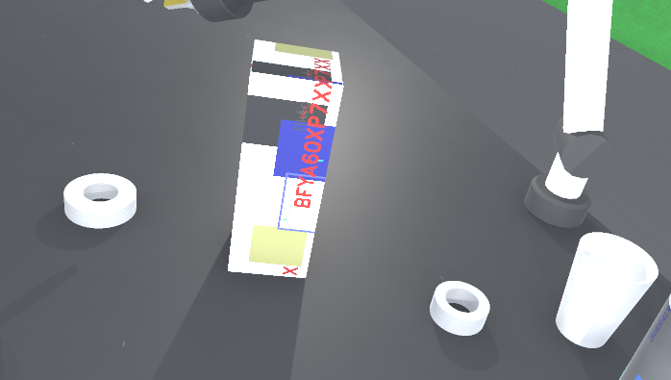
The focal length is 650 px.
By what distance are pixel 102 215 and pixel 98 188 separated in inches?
1.92

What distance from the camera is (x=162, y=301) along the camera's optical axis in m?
0.564

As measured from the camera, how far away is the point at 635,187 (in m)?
2.192

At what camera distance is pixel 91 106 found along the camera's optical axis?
2.668 ft

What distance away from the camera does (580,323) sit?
1.942 ft

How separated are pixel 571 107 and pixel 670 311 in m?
0.308

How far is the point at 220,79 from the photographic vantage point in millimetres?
939

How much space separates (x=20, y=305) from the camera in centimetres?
53.4

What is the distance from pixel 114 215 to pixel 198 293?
0.398 ft

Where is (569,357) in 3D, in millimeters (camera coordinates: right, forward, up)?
(214, 590, -153)

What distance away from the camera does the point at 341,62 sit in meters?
1.073

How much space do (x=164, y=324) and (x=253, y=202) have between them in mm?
123

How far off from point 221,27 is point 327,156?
639 millimetres

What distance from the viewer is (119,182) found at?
2.170 feet

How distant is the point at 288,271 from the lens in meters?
0.612

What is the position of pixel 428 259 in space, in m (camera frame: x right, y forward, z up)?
(0.096, 0.675, -0.072)

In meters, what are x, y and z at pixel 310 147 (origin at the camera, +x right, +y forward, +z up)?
(-0.020, 0.538, 0.035)
